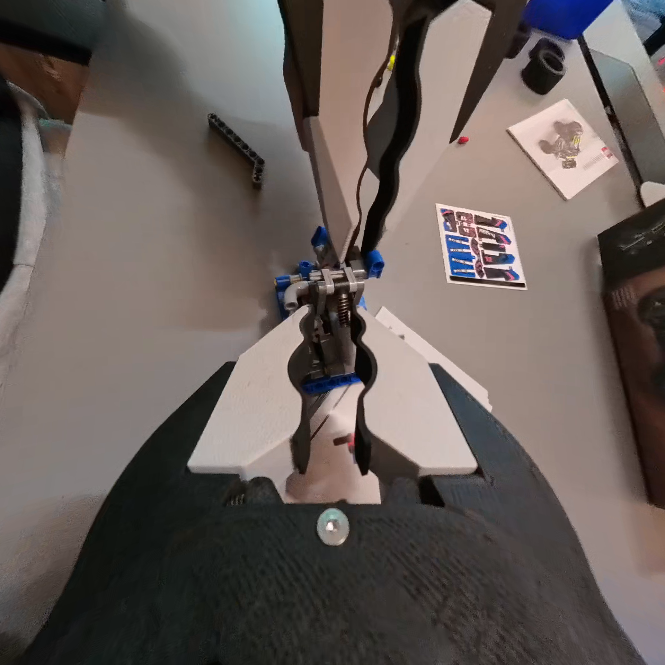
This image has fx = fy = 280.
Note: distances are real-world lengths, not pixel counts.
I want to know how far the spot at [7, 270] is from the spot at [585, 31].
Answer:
79.1 cm.
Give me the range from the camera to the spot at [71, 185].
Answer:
17.5 cm.
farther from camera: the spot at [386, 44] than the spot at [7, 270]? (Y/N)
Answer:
N.
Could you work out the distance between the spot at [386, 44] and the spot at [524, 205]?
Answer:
26.1 cm.
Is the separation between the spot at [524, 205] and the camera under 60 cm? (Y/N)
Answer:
Y.
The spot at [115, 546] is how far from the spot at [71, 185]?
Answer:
22.0 cm.
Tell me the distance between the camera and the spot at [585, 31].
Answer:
44.0 cm.
